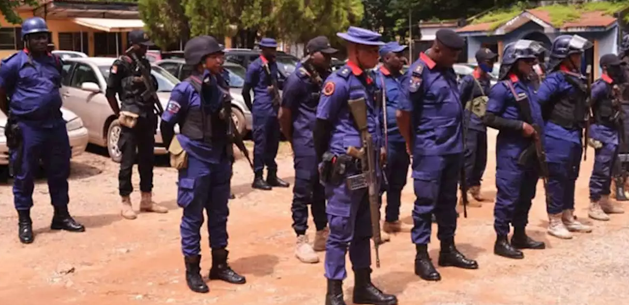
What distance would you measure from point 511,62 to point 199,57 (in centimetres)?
266

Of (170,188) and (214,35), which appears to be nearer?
(170,188)

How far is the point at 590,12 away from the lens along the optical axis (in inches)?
1034

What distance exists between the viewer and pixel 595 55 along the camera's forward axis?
24.9 meters

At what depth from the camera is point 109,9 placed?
105 feet

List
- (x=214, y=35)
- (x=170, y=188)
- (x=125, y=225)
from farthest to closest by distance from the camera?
(x=214, y=35) > (x=170, y=188) > (x=125, y=225)

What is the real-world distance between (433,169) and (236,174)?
5.55 metres

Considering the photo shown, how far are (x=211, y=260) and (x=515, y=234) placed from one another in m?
2.74

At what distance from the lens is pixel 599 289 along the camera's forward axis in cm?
570

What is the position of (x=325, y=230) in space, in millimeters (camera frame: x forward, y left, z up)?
(6790, -102, -693)

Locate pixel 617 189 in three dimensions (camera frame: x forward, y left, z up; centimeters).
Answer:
(920, -366, -45)

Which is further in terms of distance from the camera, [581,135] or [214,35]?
[214,35]

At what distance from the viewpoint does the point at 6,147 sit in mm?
9426

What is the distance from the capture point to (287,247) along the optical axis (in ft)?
23.1

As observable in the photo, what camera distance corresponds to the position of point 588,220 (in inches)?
321

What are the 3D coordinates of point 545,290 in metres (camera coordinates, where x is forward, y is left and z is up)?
(5.65, -1.72, -1.03)

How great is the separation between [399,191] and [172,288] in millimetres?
2577

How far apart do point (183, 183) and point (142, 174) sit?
2.89m

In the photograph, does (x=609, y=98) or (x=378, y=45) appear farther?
(x=609, y=98)

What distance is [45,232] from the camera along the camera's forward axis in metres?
7.42

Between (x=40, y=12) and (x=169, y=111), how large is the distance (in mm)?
25842

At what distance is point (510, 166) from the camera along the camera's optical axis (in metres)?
6.46

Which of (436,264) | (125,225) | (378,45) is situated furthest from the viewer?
(125,225)
